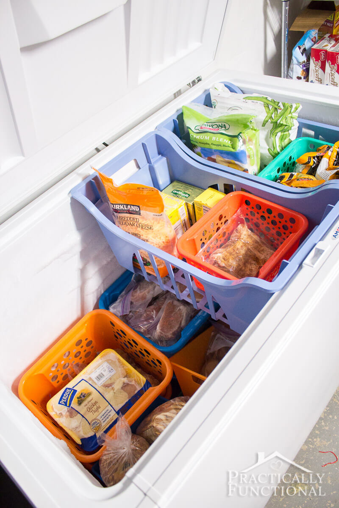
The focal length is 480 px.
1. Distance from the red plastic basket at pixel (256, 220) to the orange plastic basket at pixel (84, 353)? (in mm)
484
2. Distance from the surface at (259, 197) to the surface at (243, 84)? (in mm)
356
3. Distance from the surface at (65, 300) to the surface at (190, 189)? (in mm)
371
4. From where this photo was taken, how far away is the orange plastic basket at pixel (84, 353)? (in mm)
1077
